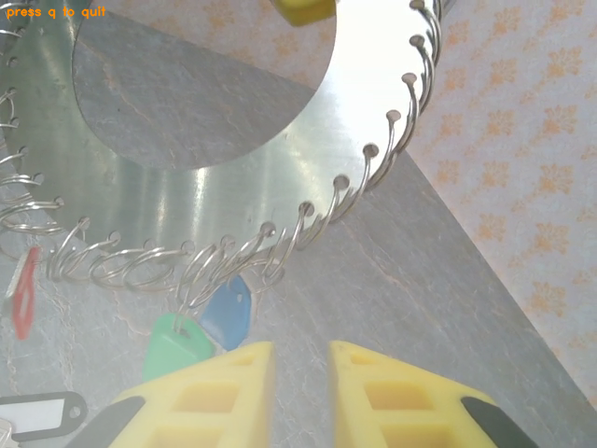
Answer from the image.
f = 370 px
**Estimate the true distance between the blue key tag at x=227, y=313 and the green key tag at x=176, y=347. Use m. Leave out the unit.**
0.019

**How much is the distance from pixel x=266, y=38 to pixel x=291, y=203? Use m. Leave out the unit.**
0.701

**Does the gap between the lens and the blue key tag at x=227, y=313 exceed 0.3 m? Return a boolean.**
False

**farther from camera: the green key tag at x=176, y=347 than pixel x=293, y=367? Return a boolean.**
False

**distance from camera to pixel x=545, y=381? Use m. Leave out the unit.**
0.477

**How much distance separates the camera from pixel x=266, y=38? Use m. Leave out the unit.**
0.701

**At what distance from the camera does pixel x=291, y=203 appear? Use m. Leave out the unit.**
0.096

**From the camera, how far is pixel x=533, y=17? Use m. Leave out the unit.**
0.624

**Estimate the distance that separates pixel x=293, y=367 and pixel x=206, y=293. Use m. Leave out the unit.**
0.215

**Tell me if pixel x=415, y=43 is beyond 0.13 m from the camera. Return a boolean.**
False

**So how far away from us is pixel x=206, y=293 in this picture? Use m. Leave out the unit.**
0.104

